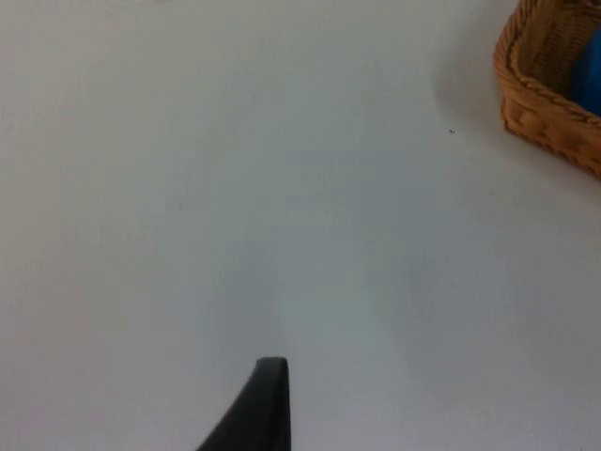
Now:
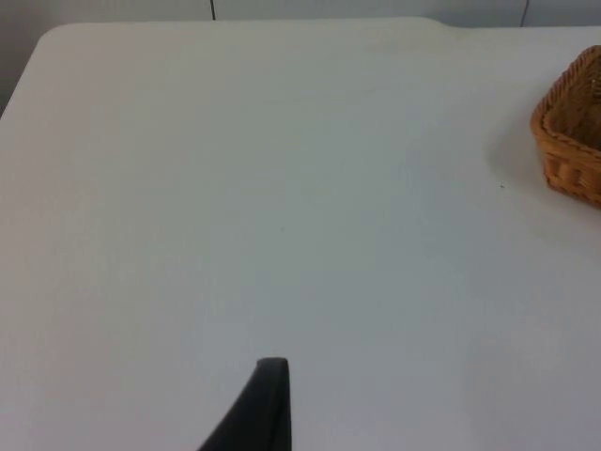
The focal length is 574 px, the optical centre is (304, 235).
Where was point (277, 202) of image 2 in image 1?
[174, 165]
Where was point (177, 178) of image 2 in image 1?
[33, 133]
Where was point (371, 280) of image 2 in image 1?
[299, 275]
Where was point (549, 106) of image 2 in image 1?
[518, 32]
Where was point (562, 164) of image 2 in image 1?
[528, 113]
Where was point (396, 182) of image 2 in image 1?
[326, 129]
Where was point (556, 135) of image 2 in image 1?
[525, 81]
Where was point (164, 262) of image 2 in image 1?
[28, 266]
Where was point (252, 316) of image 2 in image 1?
[152, 337]
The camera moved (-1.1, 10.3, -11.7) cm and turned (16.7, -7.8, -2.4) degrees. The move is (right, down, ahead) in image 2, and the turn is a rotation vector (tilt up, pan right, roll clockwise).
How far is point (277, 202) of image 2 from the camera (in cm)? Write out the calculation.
Same point in image 1: (174, 165)
Lens distortion: small
With the camera's turn undone = (174, 165) rotated by (-16.7, 7.8, 2.4) degrees = (254, 330)
Parallax in y = 330 - 202 = 128 px
Pixels from centre = 330 - 235 = 95 px
Depth = (focal length * move down - pixels from centre * move ahead) / parallax = (574 * 10.3 - 95 * (-11.7)) / 128 = (5912.2 - (-1111.5)) / 128 = 7023.7 / 128 = 54.9 cm
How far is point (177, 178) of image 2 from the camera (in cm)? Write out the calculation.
Same point in image 1: (33, 133)
Lens distortion: small
With the camera's turn undone = (33, 133) rotated by (-16.7, 7.8, 2.4) degrees = (127, 294)
Parallax in y = 294 - 178 = 116 px
Pixels from centre = 294 - 235 = 59 px
Depth = (focal length * move down - pixels from centre * move ahead) / parallax = (574 * 10.3 - 59 * (-11.7)) / 116 = (5912.2 - (-690.3)) / 116 = 6602.5 / 116 = 56.9 cm
